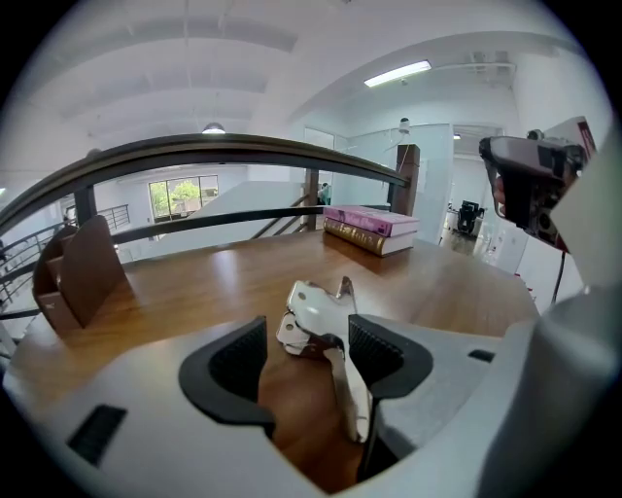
The camera depth at the spot at pixel column 315, row 120 is 2719 millimetres.
The spot at pixel column 291, row 191 lies at roughly 1956 millimetres from the camera.
Relative to the camera, the spot at pixel column 413, row 317 sits at a depth of 143 millimetres.
In the real scene, the spot at pixel column 291, row 191 and the spot at pixel column 236, row 312 are separated by 2006 millimetres, point to point.
The camera sees the spot at pixel column 263, row 296 at a depth of 185 millimetres.
Of the spot at pixel column 372, row 288 and the spot at pixel column 320, row 264, the one sitting further away is the spot at pixel column 320, row 264.
Measured from the camera, the spot at pixel column 236, row 312 is 154 millimetres away.
